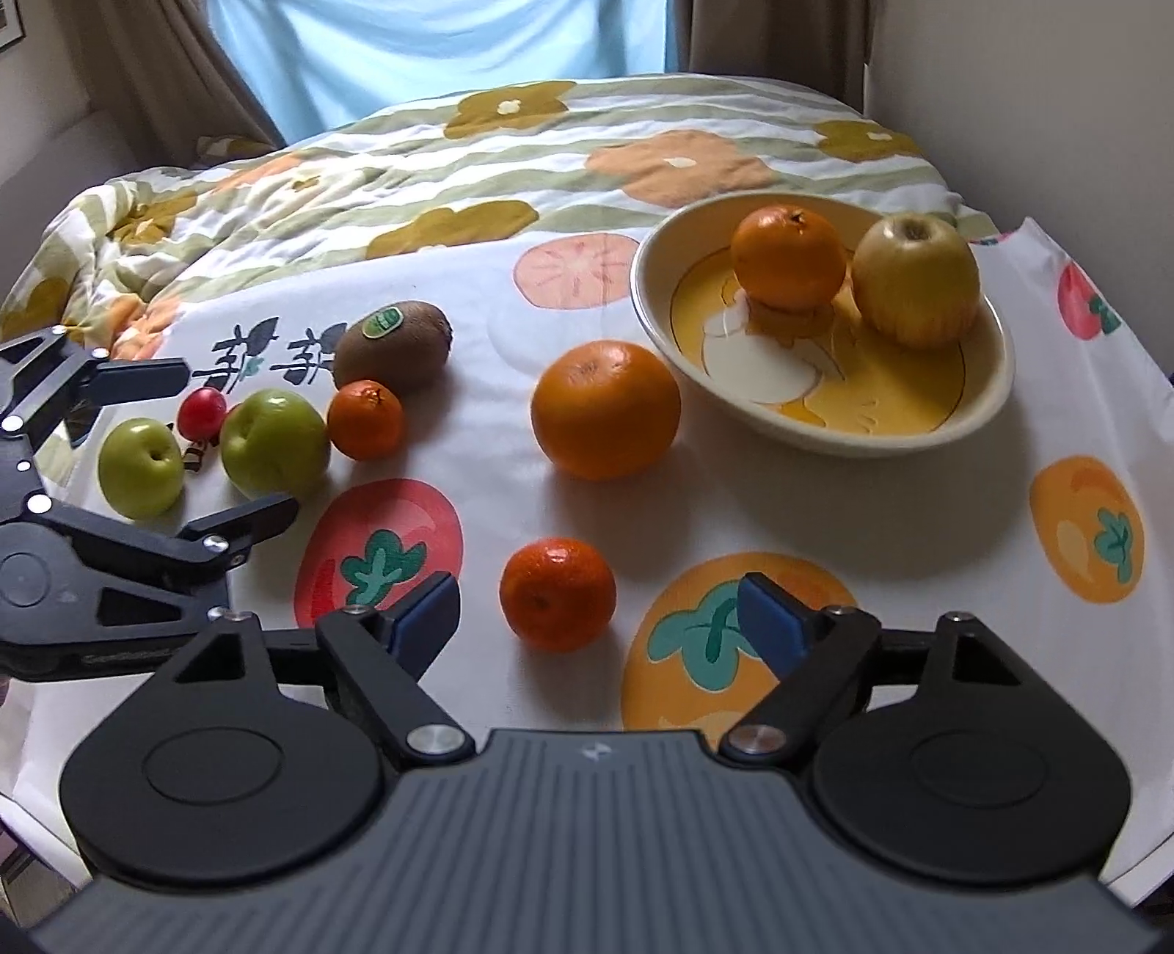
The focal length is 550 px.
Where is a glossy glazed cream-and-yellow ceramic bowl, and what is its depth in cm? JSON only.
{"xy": [976, 412], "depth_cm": 19.0}
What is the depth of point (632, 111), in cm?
89.9
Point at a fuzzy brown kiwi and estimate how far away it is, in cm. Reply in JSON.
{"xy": [393, 346], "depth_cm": 24.2}
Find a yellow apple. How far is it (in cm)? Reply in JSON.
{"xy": [916, 279], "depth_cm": 21.5}
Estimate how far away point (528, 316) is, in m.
0.292
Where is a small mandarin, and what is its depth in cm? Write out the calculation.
Pixel: (558, 595)
Edge pixels: (499, 595), (616, 595)
Apparent span = 616 − 499 = 117 px
Actual span ≈ 3.8 cm
Depth = focal length × actual span / apparent span = 550 × 3.8 / 117 = 17.9 cm
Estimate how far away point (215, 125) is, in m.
1.142
